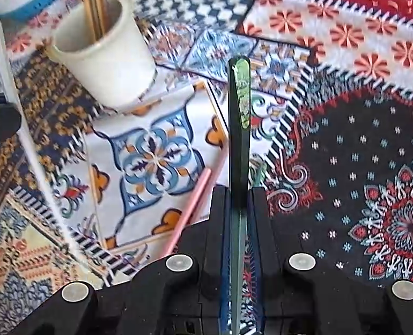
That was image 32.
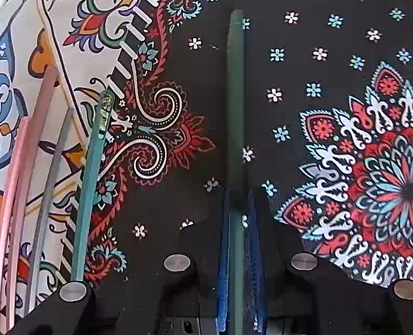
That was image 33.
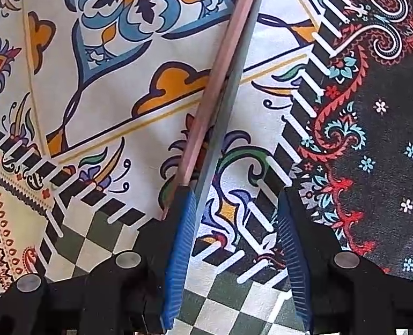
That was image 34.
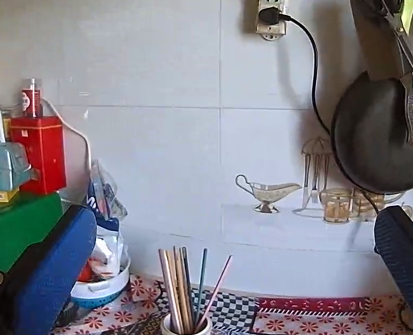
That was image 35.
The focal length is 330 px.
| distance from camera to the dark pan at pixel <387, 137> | 49.4 cm. |
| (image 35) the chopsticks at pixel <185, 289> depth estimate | 61.8 cm. |
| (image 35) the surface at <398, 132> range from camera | 48.5 cm. |
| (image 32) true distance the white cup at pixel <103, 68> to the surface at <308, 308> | 28.6 cm. |
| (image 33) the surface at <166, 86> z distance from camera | 14.7 cm. |
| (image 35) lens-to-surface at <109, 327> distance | 65.1 cm. |
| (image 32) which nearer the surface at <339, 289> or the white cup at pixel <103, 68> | The surface at <339, 289>. |
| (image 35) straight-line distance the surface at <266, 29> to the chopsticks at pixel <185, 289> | 51.9 cm. |
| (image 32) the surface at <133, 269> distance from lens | 28.6 cm. |
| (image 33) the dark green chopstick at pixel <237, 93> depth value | 13.8 cm. |
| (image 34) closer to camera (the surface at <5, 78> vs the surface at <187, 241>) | The surface at <187, 241>. |
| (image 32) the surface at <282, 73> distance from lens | 32.5 cm. |
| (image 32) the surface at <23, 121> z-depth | 16.4 cm. |
